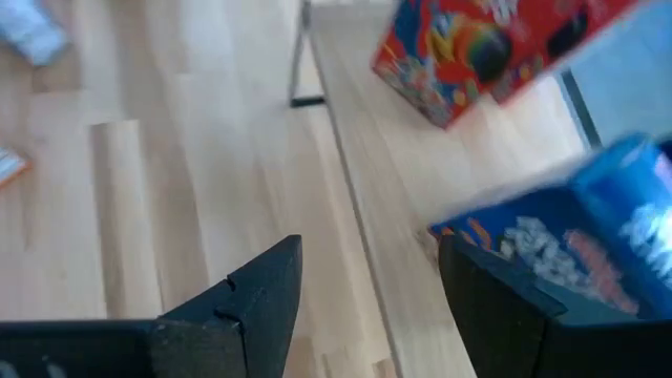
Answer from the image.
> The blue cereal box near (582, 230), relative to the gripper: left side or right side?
right
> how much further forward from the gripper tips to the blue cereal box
around 1.0 centimetres
